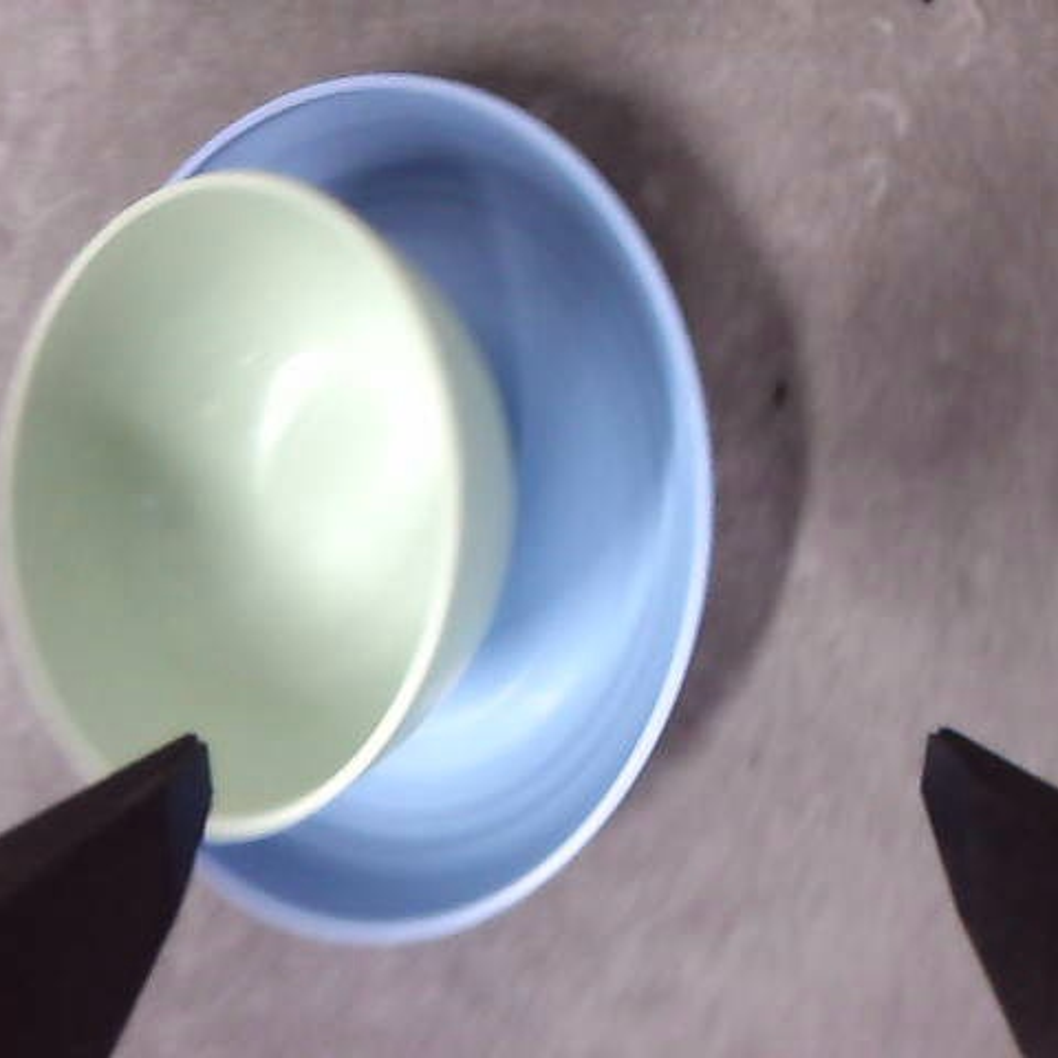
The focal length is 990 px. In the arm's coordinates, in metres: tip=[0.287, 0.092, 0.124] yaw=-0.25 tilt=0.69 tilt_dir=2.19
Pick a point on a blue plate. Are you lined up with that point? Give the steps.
Blue plate: pixel (530, 754)
Spot straight below the gripper: (821, 690)
Error right in the image ≈ -0.068 m
Error up in the image ≈ -0.020 m
Image right, in the arm's axes = (cos(yaw), sin(yaw)) = (cos(-0.25), sin(-0.25)) = (0.969, -0.247)
Image up, in the arm's axes = (-sin(yaw), cos(yaw)) = (0.247, 0.969)
Move = error right × image right + error up × image up = -0.068 × (0.969, -0.247) + (-0.020) × (0.247, 0.969) = (-0.071, -0.003) m
Goal = tip + move = (0.287, 0.092) + (-0.071, -0.003) = (0.216, 0.089) m
Distance to move = √((-0.071)² + (-0.003)²) = 0.071 m
Lined up (within 0.02 m)? 0.071 ≥ 0.02, so no
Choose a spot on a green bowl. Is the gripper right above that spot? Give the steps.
Green bowl: pixel (254, 490)
Spot straight below the gripper: (821, 690)
Error right in the image ≈ -0.154 m
Error up in the image ≈ 0.045 m
Image right, in the arm's axes = (cos(yaw), sin(yaw)) = (cos(-0.25), sin(-0.25)) = (0.969, -0.247)
Image up, in the arm's axes = (-sin(yaw), cos(yaw)) = (0.247, 0.969)
Move = error right × image right + error up × image up = -0.154 × (0.969, -0.247) + 0.045 × (0.247, 0.969) = (-0.138, 0.082) m
Goal = tip + move = (0.287, 0.092) + (-0.138, 0.082) = (0.149, 0.174) m
Distance to move = √((-0.138)² + 0.082²) = 0.161 m
Lined up (within 0.02 m)? 0.161 ≥ 0.02, so no
